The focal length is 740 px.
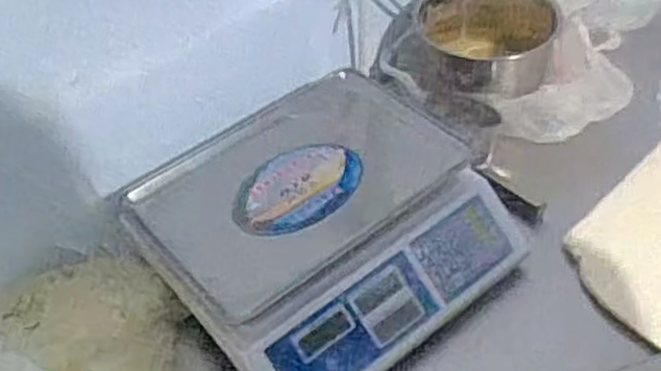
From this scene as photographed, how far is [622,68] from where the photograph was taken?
3.391ft

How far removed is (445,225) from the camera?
0.794m

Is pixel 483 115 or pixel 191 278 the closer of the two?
pixel 191 278

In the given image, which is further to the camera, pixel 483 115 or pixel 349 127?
pixel 483 115

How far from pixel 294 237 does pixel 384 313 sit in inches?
4.77

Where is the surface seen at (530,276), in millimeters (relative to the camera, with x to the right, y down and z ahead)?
(238, 109, 869)

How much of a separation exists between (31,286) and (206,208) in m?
0.202

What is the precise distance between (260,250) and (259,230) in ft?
0.109

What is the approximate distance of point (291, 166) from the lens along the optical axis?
2.745 feet

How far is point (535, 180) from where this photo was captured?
36.38 inches

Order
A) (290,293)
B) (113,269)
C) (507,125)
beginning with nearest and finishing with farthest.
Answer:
1. (290,293)
2. (113,269)
3. (507,125)

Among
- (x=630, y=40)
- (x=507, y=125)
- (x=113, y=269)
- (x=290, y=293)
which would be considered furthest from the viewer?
(x=630, y=40)

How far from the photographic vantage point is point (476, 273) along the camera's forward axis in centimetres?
79.6

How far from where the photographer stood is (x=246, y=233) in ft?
2.570

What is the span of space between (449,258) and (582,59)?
1.467 ft

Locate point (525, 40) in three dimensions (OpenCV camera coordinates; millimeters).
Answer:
(306, -227, 1148)

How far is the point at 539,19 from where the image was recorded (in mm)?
1113

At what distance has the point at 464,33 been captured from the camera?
3.670ft

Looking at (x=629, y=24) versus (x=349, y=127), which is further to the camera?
(x=629, y=24)

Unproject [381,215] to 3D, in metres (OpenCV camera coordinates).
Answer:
(0.054, 0.031, 0.782)

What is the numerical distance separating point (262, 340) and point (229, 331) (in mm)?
31

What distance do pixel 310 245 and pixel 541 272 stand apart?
29.9 cm

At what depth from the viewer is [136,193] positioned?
82.2 cm
